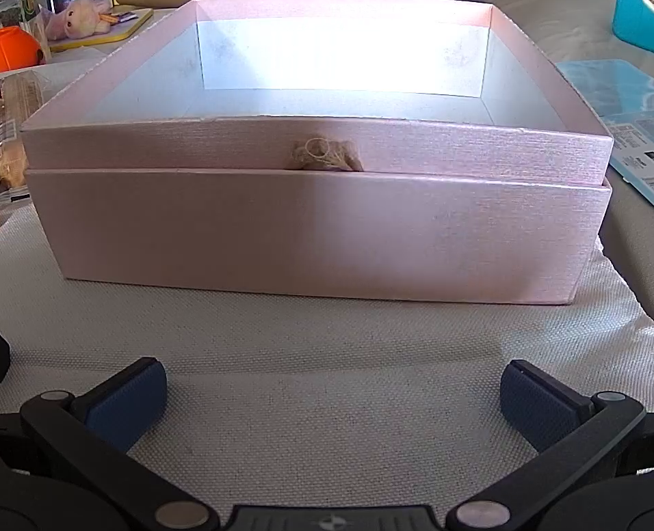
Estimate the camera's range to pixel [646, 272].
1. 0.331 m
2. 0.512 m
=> 1
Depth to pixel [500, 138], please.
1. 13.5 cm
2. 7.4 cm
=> 1
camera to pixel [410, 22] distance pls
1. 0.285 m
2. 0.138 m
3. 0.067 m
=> 1
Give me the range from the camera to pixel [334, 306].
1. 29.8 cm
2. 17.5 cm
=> 2
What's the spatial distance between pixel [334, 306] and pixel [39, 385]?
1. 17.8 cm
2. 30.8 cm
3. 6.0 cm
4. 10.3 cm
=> 4
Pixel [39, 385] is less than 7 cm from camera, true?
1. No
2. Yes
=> 1
